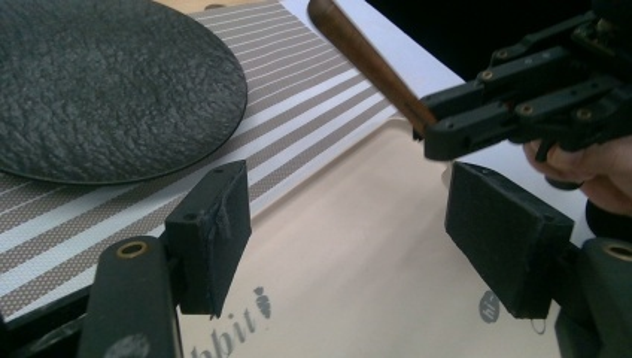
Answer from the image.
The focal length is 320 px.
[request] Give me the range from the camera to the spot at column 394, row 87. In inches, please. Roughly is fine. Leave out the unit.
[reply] 6
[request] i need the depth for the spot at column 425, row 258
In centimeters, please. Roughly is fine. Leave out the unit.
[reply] 27
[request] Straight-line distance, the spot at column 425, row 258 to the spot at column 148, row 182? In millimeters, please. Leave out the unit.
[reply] 225
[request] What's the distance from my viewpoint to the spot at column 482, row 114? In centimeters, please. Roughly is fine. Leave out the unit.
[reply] 16
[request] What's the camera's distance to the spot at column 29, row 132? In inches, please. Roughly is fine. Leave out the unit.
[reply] 8
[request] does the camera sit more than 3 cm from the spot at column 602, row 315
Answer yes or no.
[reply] Yes.
